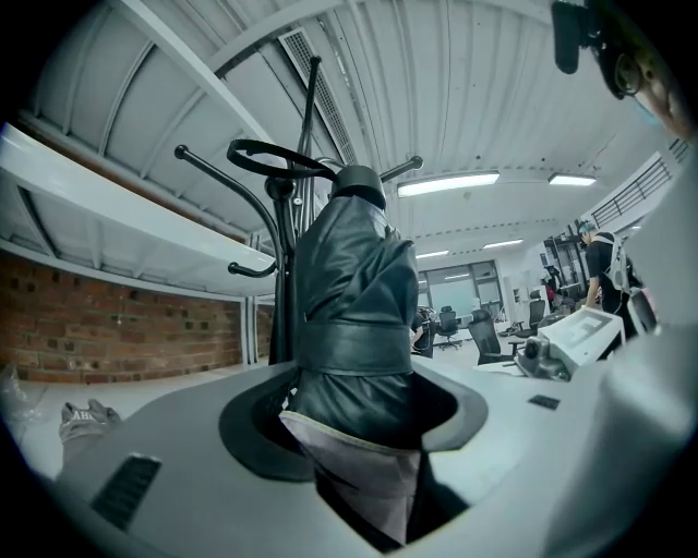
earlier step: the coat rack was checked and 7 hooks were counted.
<question>Estimate the real-world distance between the folded black fabric umbrella located at column 349, row 295 and the spot at column 267, row 286.</question>
<answer>65.5 centimetres</answer>
<question>How far into the scene is the spot at column 364, row 147, counting from the camera?</question>
<answer>144.5 centimetres</answer>
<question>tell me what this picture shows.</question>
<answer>it's a fisheye view from a gripper with a folded dark umbrella right in front of it, in a bright office-like room with a brick wall, a coat rack and someone standing in the background.</answer>
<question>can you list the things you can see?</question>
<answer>there's a folded dark umbrella, a black coat rack, a brick wall, white shelving, office chairs, ceiling lights and a person wearing a backpack-like rig.</answer>
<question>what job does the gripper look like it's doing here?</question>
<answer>it seems to be handling a folded umbrella near a coat rack, either picking it up or putting it away.</answer>
<question>I need to know which is nearer the camera, the spot at column 267, row 286 or the folded black fabric umbrella located at column 349, row 295.</question>
<answer>the folded black fabric umbrella located at column 349, row 295</answer>
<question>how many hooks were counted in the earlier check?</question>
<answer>7 hooks</answer>
